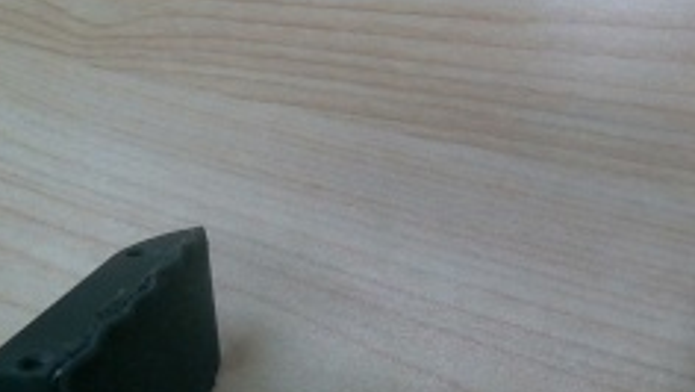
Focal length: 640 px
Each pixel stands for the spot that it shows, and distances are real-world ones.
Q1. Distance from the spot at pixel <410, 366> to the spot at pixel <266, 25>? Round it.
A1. 8 centimeters or so.

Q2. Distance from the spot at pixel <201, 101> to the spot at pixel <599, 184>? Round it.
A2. 8 centimeters or so.

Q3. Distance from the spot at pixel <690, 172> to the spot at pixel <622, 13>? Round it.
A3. 4 centimeters or so.

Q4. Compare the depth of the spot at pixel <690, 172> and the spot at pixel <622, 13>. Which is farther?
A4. The farther one is the spot at pixel <622, 13>.

